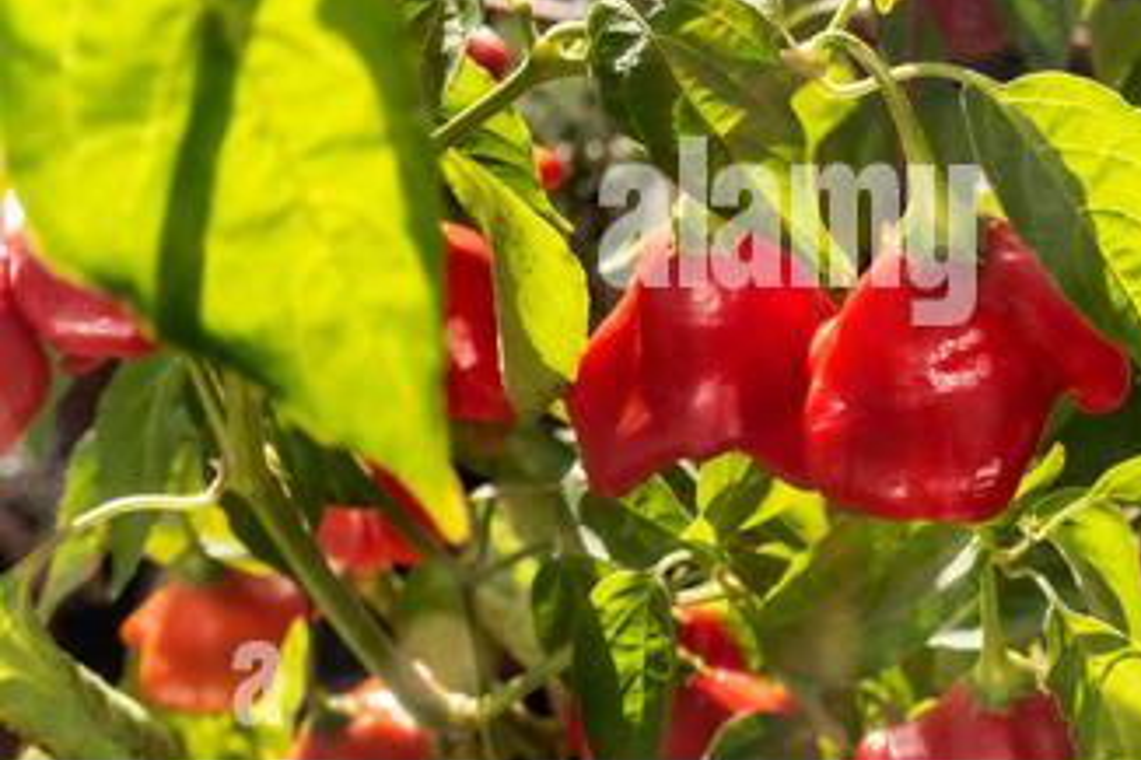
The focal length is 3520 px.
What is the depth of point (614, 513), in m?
0.723
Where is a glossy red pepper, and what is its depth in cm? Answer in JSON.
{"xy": [950, 387], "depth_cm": 58.3}
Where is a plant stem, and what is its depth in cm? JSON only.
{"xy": [320, 569], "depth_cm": 68.0}
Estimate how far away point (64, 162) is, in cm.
35.9
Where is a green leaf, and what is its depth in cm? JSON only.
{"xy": [1114, 225], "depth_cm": 55.5}
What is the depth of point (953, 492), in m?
0.583
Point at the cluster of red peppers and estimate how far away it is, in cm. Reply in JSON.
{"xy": [841, 376], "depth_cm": 57.8}
